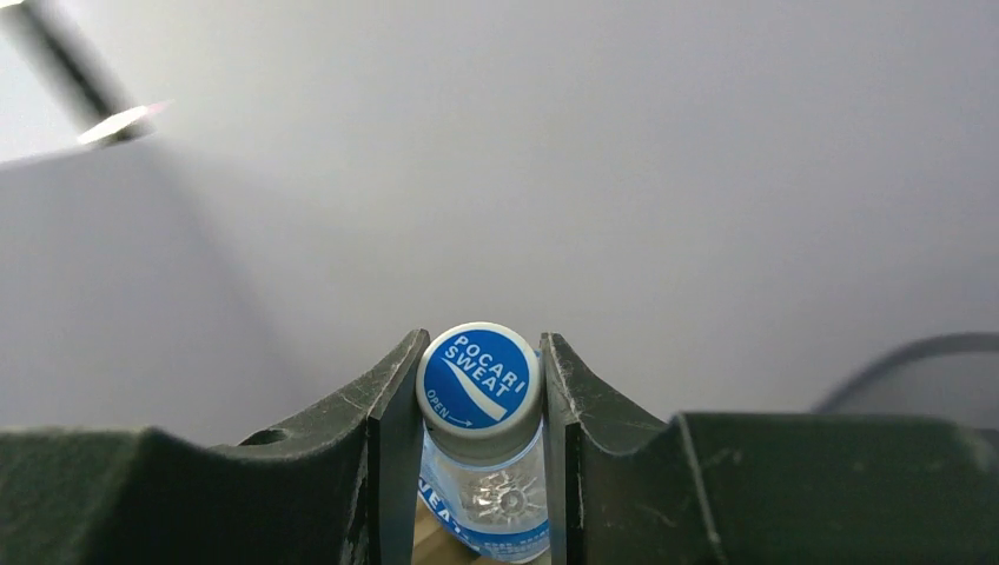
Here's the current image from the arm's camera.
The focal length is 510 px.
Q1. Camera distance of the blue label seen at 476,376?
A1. 12.0 cm

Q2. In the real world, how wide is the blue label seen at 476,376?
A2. 2.5 cm

